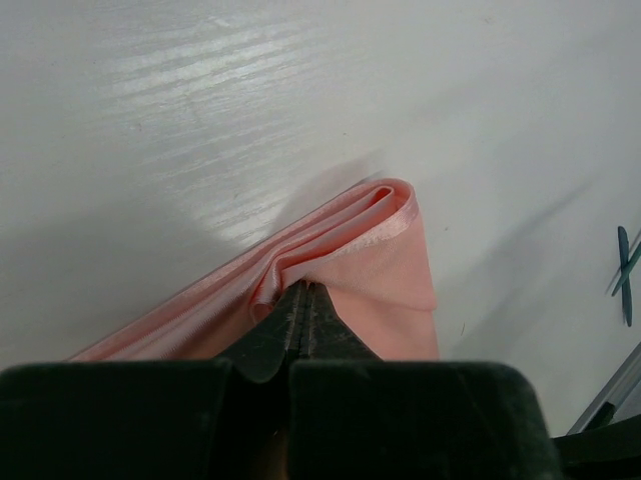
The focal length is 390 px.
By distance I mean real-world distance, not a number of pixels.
Query: Next, the distance between pixel (413, 198) and pixel (311, 90).
Result: ~6.0 cm
Query: For pixel (74, 341) and pixel (423, 311), which is farther from the camera?
Result: pixel (423, 311)
Query: Between pixel (413, 198) and pixel (11, 311), which is at greater depth?
Result: pixel (413, 198)
Query: how much further back is pixel (536, 54) compared to pixel (311, 90)
Result: ~7.5 cm
